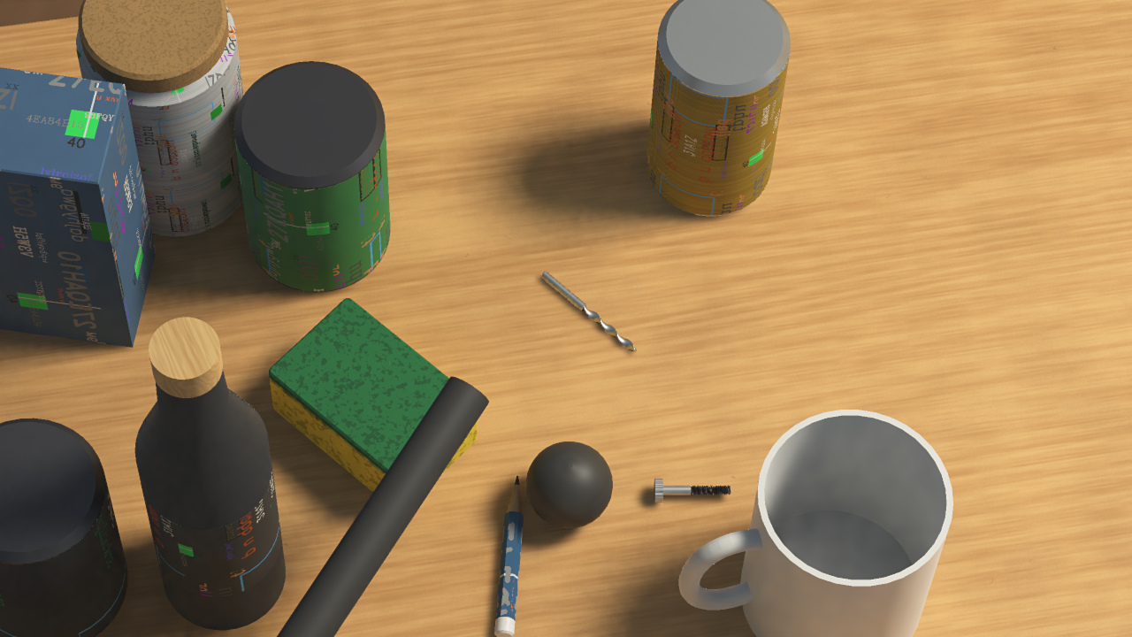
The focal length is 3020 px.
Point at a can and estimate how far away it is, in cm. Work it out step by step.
Location: (314, 175)
Endpoints: (240, 182), (387, 171)
Apparent size = √((387 - 240)² + (182 - 171)²) = 147 px
Actual size ≈ 7.2 cm
Distance = focal length × actual size / apparent size = 3020 × 7.2 / 147 = 147.9 cm
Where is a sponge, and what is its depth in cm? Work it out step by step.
Location: (356, 391)
Endpoints: (312, 440), (397, 336)
Apparent size = √((397 - 312)² + (440 - 336)²) = 134 px
Actual size ≈ 6.7 cm
Distance = focal length × actual size / apparent size = 3020 × 6.7 / 134 = 151.0 cm
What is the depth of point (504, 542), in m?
1.482
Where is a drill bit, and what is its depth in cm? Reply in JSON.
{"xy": [583, 307], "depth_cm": 155.1}
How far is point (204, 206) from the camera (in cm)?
154.5
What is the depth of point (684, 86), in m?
1.484
